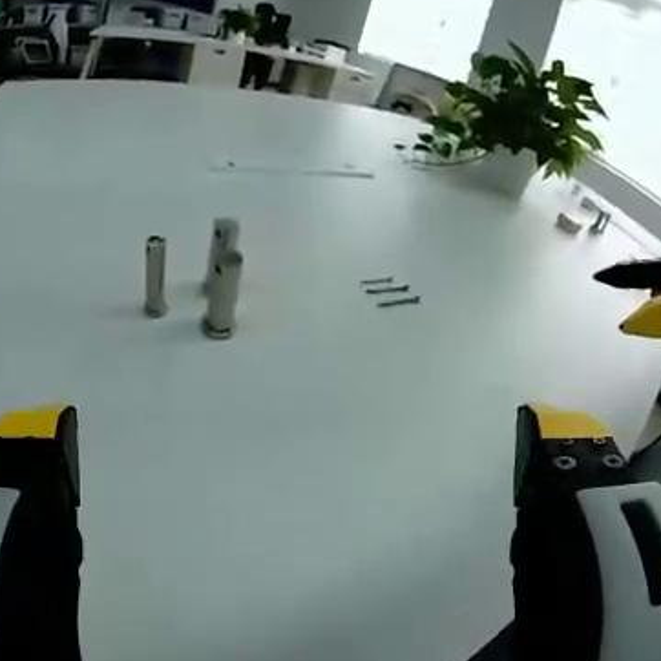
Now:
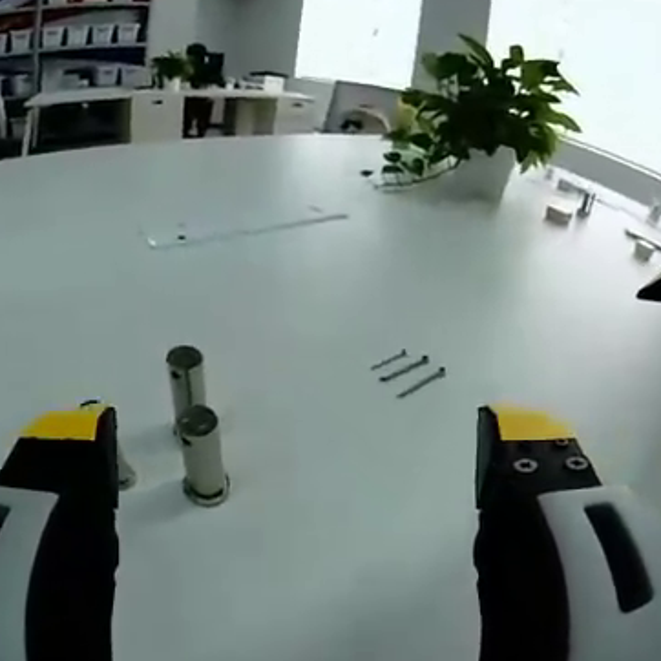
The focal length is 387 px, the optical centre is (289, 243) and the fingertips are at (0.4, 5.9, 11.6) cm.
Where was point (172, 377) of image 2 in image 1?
[215, 235]
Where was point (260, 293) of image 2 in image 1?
[286, 215]
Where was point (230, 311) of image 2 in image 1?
[260, 222]
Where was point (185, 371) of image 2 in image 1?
[225, 232]
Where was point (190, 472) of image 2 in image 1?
[210, 311]
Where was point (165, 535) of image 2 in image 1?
[178, 358]
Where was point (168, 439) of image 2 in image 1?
[198, 290]
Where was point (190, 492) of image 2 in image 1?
[206, 326]
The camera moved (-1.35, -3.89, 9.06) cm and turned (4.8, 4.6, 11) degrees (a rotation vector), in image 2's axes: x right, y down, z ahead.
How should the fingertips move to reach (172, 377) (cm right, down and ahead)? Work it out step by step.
Match in image 1: (215, 235)
Lens distortion: too large to triangulate
Depth ~ 18.6 cm
Right of the camera ~ -6.1 cm
Down from the camera ~ 6.9 cm
Offset = (right, down, depth) - fingertips = (-6.1, 6.9, 18.6) - (0.4, 5.9, 11.6) = (-6.5, 1.0, 7.0) cm
Would closing now pinch that exact spot? no
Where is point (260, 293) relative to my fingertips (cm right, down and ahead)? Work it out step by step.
Match in image 1: (286, 215)
Lens distortion: small
With the camera's turn undone = (286, 215) rotated by (-4.8, -4.6, -11) degrees = (253, 251)
Shift in y = 251 - 293 = -42 px
Pixels from centre = 251 - 243 = 8 px
Depth = (focal length * move down - pixels from centre * move ahead) / shift = (387 * (-3.89) - 8 * 9.06) / (-42) = (-1505.43 - 72.48) / (-42) = -1577.91 / (-42) = 37.6 cm
Right of the camera = (x - centre x) * depth / focal length = (260 - 289) * 37.6 / 387 = -2.8 cm
Down from the camera = (y - centre y) * depth / focal length = (293 - 243) * 37.6 / 387 = 4.9 cm
Offset = (right, down, depth) - fingertips = (-2.8, 4.9, 37.6) - (0.4, 5.9, 11.6) = (-3.2, -1.0, 26.0) cm
Would closing now pinch that exact spot? no
